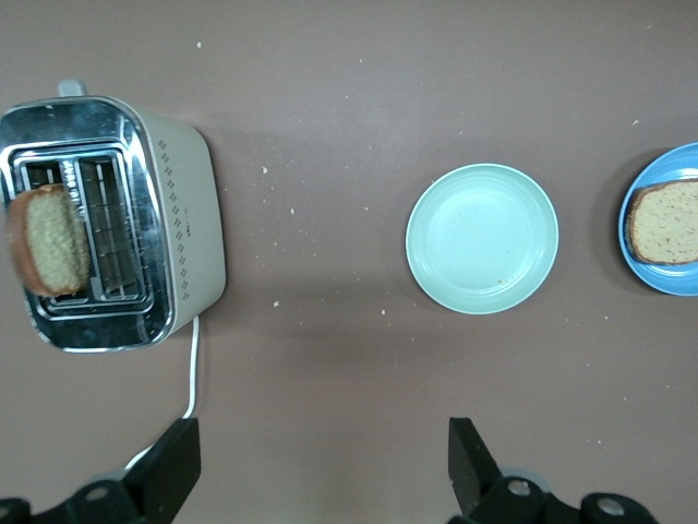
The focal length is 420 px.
How must the toaster at (132, 166) translate in the camera frame (left/right, up/down, forward/back) to arrive where the blue plate at (481, 242) is? (in mm) A rough figure will do.
Answer: right by 380 mm, down by 62 mm and forward by 177 mm
Is the width of the blue plate at (481, 242) shorter than 400 mm? (yes/no)
Answer: yes
